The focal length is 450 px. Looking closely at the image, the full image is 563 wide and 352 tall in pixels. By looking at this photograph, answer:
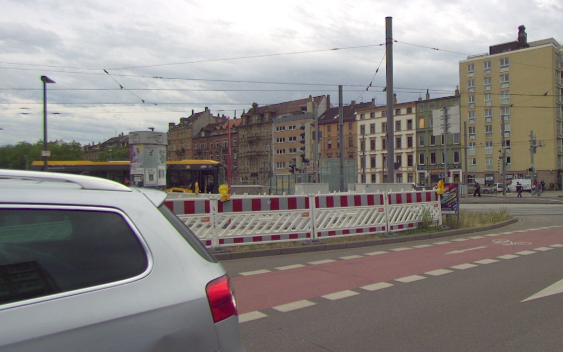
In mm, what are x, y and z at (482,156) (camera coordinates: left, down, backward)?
(-35201, -3287, -75638)

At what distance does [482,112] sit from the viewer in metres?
75.7

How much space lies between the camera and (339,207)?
34.5ft

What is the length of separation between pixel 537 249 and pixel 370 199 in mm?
3707

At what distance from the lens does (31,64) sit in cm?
1760

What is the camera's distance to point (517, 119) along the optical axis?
71456mm

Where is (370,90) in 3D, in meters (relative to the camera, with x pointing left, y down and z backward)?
(-4.07, -3.73, -20.01)

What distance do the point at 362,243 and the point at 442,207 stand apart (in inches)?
146

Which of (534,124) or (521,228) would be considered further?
(534,124)

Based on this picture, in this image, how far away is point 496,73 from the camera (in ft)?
246

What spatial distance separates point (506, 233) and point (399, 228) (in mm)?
2802

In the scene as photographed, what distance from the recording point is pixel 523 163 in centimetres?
7075

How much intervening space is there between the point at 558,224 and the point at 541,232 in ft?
8.57

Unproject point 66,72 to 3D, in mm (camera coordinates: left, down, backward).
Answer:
(7867, -3694, -17550)

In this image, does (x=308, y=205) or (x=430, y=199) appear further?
(x=430, y=199)

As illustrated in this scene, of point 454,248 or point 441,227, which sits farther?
point 441,227

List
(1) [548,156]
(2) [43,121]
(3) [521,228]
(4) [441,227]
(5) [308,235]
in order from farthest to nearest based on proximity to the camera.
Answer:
(1) [548,156], (2) [43,121], (3) [521,228], (4) [441,227], (5) [308,235]

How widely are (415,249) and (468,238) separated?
2189 mm

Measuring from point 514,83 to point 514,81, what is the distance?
0.44 metres

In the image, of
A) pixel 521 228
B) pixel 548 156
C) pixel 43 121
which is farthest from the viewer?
pixel 548 156

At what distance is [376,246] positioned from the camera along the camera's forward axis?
953 centimetres

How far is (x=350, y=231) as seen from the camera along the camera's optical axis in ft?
33.5

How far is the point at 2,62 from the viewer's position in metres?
17.4
